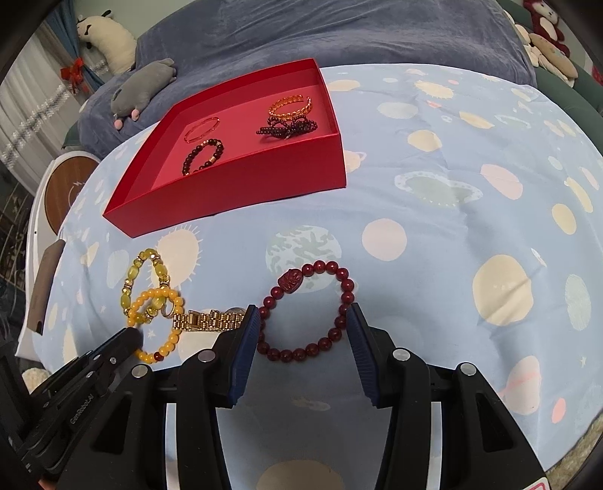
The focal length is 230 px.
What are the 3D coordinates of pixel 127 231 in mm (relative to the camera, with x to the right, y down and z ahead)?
(-192, -24, 203)

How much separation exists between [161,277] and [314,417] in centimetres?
16.0

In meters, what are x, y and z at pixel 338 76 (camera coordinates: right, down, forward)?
(0.059, -0.292, 0.301)

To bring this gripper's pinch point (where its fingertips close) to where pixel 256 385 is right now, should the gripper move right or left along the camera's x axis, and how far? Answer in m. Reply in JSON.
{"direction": "left", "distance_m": 0.028}

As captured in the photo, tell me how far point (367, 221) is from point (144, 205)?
0.188 metres

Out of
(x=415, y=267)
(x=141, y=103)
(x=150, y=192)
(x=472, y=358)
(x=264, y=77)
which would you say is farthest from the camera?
(x=141, y=103)

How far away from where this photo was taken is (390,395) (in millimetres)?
62

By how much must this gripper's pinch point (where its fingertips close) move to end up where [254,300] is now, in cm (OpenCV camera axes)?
(-3.3, -0.6, 1.8)

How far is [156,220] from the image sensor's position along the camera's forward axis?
0.193 meters

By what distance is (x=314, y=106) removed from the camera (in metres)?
0.249

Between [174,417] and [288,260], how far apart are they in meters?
0.144

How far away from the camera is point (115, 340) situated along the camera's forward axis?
126 mm

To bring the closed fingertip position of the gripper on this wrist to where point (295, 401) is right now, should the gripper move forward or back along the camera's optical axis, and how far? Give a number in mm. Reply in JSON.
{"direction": "back", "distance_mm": 18}

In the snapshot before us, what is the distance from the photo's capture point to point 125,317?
0.167m

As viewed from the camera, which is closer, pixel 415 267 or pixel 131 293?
pixel 415 267

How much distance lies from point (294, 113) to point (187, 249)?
0.190 meters

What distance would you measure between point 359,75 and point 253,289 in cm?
36.6

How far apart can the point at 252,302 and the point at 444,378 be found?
118 millimetres

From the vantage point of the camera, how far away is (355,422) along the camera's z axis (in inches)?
3.88

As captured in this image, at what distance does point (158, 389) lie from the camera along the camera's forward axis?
0.061 m

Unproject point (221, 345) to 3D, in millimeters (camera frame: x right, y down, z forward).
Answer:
(-32, 37, 85)

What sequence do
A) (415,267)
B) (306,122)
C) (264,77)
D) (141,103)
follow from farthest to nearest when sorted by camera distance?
1. (141,103)
2. (264,77)
3. (306,122)
4. (415,267)

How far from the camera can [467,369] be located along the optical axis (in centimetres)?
6.1

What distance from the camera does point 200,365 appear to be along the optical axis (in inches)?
2.72

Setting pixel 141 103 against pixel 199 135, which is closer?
pixel 199 135

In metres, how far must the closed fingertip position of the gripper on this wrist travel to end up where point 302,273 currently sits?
0.030

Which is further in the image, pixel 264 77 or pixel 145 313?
pixel 264 77
